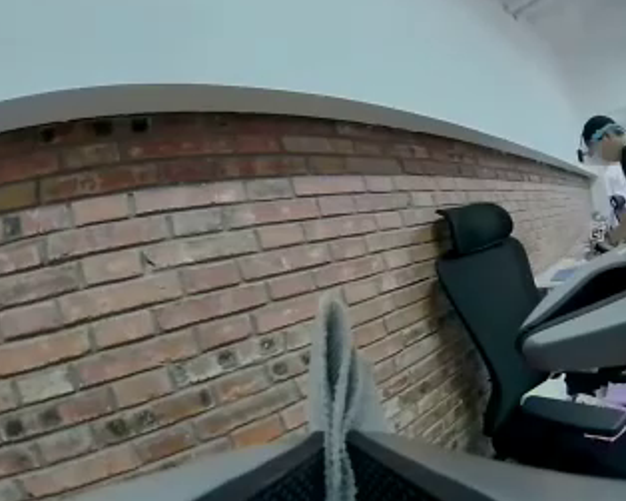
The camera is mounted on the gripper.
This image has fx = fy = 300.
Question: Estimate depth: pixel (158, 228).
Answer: 22.5 inches

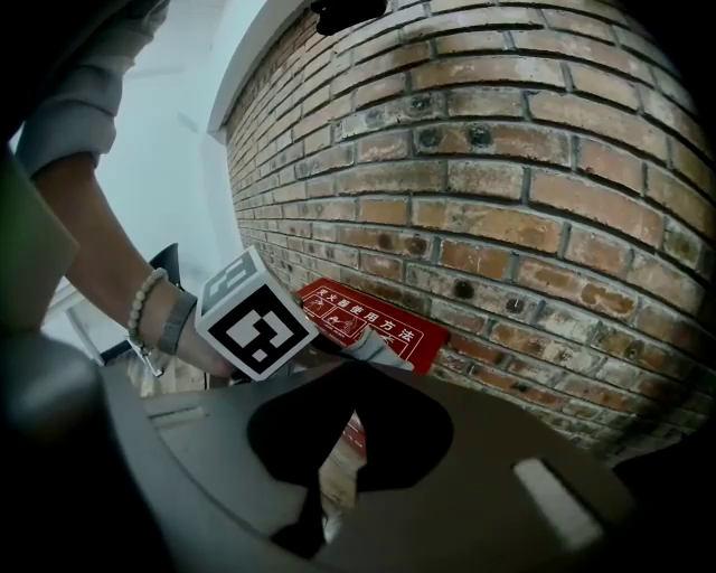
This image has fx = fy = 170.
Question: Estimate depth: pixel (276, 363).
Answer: 4.5 inches

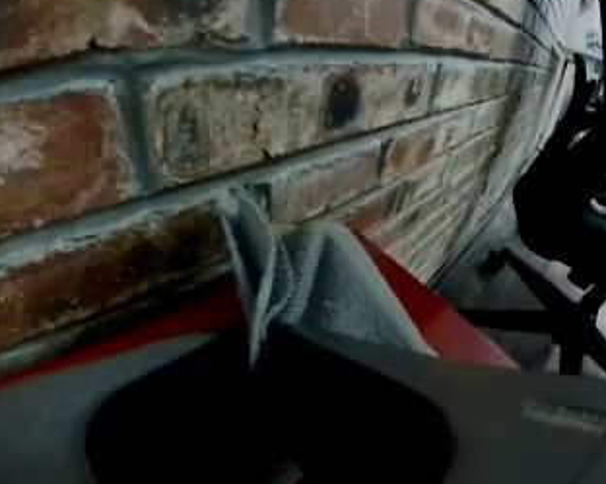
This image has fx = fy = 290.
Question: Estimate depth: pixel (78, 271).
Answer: 4.2 inches

